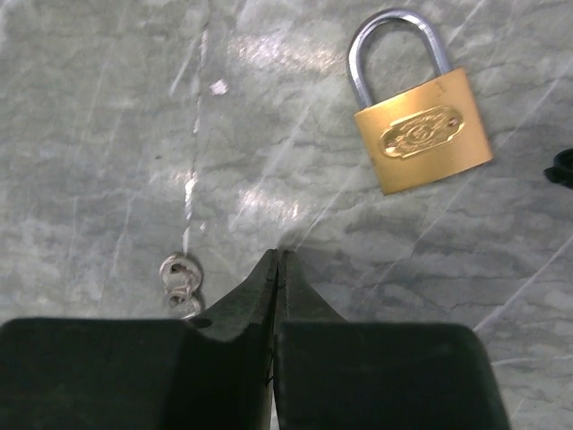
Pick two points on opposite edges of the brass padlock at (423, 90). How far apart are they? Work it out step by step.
Actual size ~ 3.5 cm
Endpoints: (356, 114), (466, 76)
Size in pixels = sqrt((466 - 356)**2 + (114 - 76)**2) = 116 px
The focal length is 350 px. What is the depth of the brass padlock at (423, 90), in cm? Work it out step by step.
Distance from the camera = focal length * actual size / size in pixels = 350 * 3.5 / 116 = 10.6 cm
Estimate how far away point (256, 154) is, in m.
0.145
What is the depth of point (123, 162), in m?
0.166
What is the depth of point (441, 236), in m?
0.133
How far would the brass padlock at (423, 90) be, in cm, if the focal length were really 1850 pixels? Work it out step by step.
Distance from the camera = focal length * actual size / size in pixels = 1850 * 3.5 / 116 = 55.8 cm
